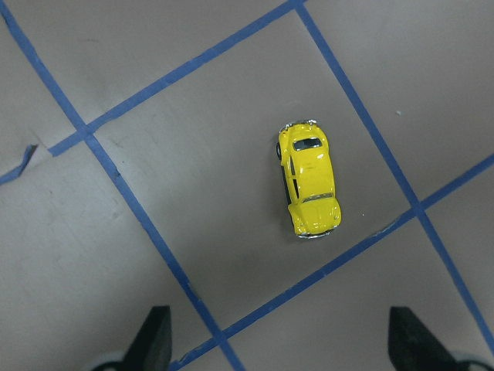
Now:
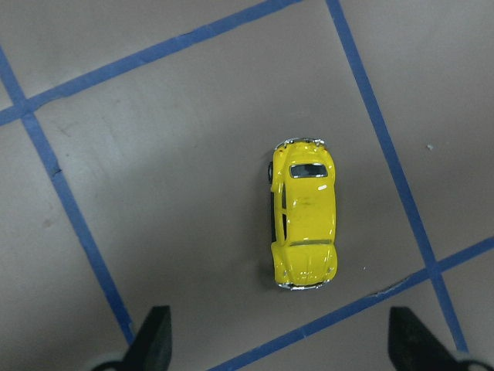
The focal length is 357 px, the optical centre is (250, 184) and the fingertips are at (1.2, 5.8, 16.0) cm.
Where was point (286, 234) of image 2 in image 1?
[298, 194]
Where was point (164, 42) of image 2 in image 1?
[182, 65]
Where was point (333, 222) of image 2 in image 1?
[332, 180]
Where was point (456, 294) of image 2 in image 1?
[439, 225]
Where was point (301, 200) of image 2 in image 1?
[305, 166]
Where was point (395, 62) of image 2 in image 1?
[360, 51]
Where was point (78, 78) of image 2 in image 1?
[122, 103]
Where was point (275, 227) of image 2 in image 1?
[289, 191]
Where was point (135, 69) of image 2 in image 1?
[164, 90]
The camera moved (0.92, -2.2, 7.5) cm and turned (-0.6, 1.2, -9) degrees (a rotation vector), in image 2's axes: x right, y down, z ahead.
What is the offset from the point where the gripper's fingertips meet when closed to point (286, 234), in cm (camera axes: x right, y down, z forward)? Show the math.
Same point in image 1: (298, 194)
Lens distortion: small
Corrected for the turn = (298, 194) rotated by (0.6, -1.2, 9) degrees = (289, 197)
Disparity in y = 197 − 234 = -37 px
Pixels from centre = 197 − 184 = 13 px
Depth = (focal length × move down − pixels from centre × move ahead) / disparity = (357 × (-2.2) − 13 × 7.5) / (-37) = (-785.4 − 97.5) / (-37) = -882.9 / (-37) = 23.9 cm
Right of the camera = (x − centre x) × depth / focal length = (286 − 250) × 23.9 / 357 = 2.4 cm
Down from the camera = (y − centre y) × depth / focal length = (234 − 184) × 23.9 / 357 = 3.3 cm
Offset = (right, down, depth) − fingertips = (2.4, 3.3, 23.9) − (1.2, 5.8, 16.0) = (1.2, -2.5, 7.9) cm
Between the fingers? no
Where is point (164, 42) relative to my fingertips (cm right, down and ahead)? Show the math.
Same point in image 1: (182, 65)
Lens distortion: small
Corrected for the turn = (182, 65) rotated by (0.6, -1.2, 9) degrees = (194, 51)
Disparity in x = 194 − 164 = 30 px
Pixels from centre = 194 − 250 = -56 px
Depth = (focal length × move right − pixels from centre × move ahead) / disparity = (357 × 0.92 − (-56) × 7.5) / 30 = (328.44 − (-420)) / 30 = 748.44 / 30 = 24.9 cm
Right of the camera = (x − centre x) × depth / focal length = (164 − 250) × 24.9 / 357 = -6.0 cm
Down from the camera = (y − centre y) × depth / focal length = (42 − 184) × 24.9 / 357 = -9.9 cm
Offset = (right, down, depth) − fingertips = (-6.0, -9.9, 24.9) − (1.2, 5.8, 16.0) = (-7.2, -15.7, 8.9) cm
Between the fingers? no
